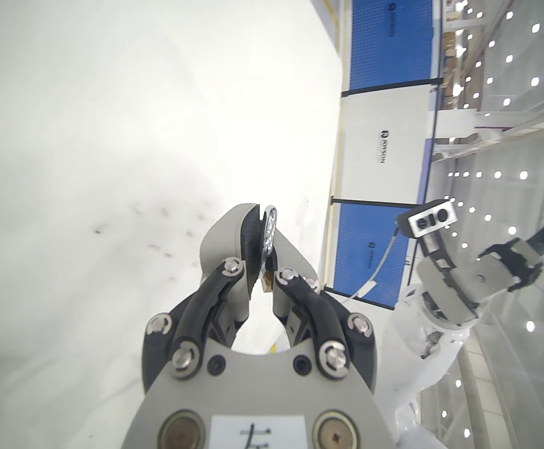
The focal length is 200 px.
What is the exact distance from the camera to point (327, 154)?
46.4cm

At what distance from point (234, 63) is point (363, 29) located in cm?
328.8

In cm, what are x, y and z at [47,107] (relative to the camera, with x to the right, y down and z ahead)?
(-10.4, -5.6, 8.7)

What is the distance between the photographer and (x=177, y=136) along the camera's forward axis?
0.149 m

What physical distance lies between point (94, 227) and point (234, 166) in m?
0.131

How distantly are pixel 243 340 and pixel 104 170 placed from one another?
0.913 feet

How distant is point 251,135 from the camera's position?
22.2 centimetres

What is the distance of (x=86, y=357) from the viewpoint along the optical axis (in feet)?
0.400

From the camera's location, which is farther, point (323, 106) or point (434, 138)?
point (434, 138)

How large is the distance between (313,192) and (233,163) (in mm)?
265

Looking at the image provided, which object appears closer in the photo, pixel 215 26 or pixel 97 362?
pixel 97 362

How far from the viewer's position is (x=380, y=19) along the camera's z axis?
2159 millimetres

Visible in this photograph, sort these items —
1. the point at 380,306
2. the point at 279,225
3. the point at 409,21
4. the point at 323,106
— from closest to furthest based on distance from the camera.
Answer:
the point at 279,225 < the point at 323,106 < the point at 409,21 < the point at 380,306

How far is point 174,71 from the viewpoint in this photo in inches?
5.40

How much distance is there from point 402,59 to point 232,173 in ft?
10.291

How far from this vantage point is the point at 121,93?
0.372ft

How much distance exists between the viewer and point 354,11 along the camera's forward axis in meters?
2.269

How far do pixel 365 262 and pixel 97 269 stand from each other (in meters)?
3.252

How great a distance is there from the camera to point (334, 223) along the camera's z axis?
309.4 cm

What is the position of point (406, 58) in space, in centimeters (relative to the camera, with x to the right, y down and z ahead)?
(161.6, -189.0, 214.8)

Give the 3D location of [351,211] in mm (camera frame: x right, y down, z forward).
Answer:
(1257, -186, 2907)

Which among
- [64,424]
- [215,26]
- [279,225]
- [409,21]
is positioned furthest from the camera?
[409,21]

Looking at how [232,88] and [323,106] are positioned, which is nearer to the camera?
[232,88]
